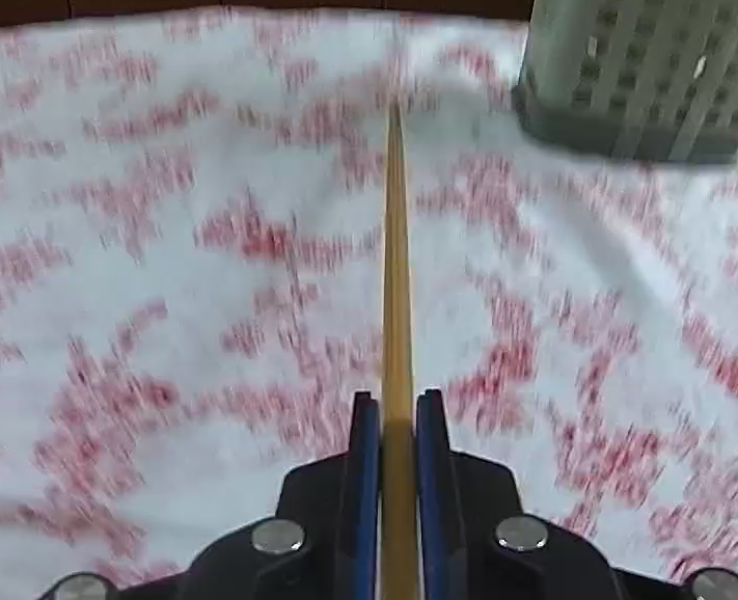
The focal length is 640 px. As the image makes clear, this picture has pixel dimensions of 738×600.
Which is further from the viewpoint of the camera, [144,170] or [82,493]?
[144,170]

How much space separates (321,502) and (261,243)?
16.6cm

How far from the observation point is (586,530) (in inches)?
6.89

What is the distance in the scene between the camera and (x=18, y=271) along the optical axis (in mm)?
225

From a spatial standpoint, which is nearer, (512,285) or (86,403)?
(86,403)

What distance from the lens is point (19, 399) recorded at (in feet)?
0.624

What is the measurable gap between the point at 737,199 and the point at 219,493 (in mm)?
275

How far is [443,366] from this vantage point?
211 mm

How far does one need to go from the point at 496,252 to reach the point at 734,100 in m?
0.152

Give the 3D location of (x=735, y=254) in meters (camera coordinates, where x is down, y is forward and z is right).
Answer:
(-0.018, 0.255, 0.166)

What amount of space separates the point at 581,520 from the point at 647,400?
2.10 inches

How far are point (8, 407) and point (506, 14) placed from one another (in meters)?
1.466

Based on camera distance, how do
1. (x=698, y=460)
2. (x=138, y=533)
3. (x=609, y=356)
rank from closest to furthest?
(x=138, y=533)
(x=698, y=460)
(x=609, y=356)

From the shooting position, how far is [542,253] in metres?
0.247

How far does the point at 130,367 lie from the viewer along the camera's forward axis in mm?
203

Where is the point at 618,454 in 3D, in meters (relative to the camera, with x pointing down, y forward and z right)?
(0.051, 0.192, 0.080)

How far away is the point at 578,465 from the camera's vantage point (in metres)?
0.189

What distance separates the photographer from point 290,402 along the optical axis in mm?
200

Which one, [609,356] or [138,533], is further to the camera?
[609,356]

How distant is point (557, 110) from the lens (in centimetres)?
28.1

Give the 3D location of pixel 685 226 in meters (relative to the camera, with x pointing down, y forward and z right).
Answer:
(-0.032, 0.265, 0.144)

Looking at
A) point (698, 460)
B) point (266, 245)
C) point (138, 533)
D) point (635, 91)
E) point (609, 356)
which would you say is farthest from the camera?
point (635, 91)

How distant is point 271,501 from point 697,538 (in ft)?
0.432
